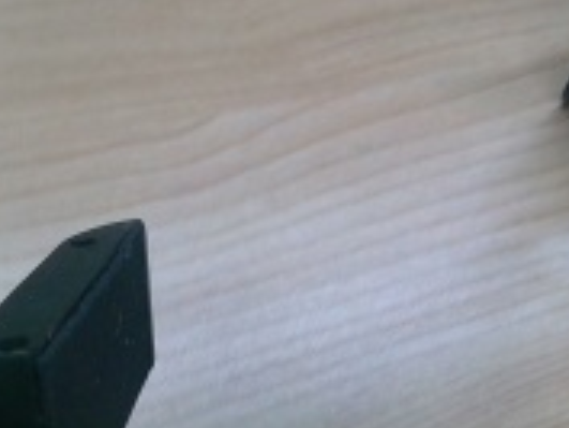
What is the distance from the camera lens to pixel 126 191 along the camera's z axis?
17.5 cm

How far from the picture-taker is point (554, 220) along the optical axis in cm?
18.1

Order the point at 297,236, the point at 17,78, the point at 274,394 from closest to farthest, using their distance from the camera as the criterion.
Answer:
1. the point at 274,394
2. the point at 297,236
3. the point at 17,78

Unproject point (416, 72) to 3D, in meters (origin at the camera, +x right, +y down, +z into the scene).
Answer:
(0.039, -0.042, 0.207)

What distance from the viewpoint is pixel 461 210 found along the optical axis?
0.180 meters

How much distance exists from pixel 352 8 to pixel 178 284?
0.110 metres

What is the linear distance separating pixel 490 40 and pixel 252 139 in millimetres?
86

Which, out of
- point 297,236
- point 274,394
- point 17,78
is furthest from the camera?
point 17,78

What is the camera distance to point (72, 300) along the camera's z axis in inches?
2.83

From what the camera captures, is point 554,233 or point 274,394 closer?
point 274,394

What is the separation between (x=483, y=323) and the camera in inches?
6.40

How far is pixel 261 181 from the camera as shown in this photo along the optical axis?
0.180 m

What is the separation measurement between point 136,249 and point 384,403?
0.082 metres

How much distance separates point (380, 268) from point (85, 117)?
8.7 centimetres

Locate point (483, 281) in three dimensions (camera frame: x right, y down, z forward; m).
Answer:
(0.049, 0.017, 0.169)

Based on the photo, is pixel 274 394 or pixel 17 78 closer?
pixel 274 394

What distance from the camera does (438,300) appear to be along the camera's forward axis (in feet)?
0.541

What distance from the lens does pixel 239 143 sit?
0.612 feet

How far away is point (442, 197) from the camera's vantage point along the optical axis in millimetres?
182

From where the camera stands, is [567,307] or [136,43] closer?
[567,307]

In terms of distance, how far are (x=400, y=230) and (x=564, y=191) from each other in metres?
0.049

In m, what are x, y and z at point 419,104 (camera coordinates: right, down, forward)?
(0.039, -0.031, 0.199)

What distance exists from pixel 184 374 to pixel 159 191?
49mm
